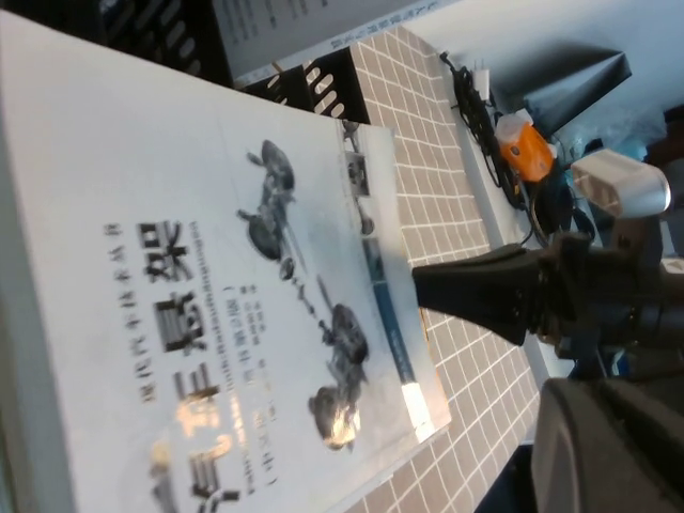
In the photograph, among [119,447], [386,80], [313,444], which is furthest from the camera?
[386,80]

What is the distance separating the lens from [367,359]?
1.129 feet

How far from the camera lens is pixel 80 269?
0.21 meters

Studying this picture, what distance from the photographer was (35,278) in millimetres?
199

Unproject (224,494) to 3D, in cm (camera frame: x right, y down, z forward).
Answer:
(-4.4, 8.7, 23.7)

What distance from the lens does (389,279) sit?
38.9 cm

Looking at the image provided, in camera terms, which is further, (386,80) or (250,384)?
(386,80)

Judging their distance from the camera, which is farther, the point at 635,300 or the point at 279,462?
the point at 635,300

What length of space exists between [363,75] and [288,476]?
0.57 metres

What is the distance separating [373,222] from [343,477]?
0.514ft

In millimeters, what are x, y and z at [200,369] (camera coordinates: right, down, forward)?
(-55, 42, 245)

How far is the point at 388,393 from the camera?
351mm

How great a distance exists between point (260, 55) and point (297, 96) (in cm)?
6.6

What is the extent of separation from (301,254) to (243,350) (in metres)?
0.07

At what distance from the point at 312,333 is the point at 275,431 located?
5.6 centimetres

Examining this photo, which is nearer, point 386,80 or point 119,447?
point 119,447

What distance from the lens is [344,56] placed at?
0.46 metres

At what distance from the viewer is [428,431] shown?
37.7 cm

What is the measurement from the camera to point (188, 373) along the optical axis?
23.9 centimetres

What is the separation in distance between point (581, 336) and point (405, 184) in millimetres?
440

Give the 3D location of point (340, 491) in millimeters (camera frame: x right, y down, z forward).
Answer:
(-2, 105, 292)

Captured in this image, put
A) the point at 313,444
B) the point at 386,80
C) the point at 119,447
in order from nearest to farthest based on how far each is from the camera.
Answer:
the point at 119,447 < the point at 313,444 < the point at 386,80

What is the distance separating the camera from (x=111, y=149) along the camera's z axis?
239mm
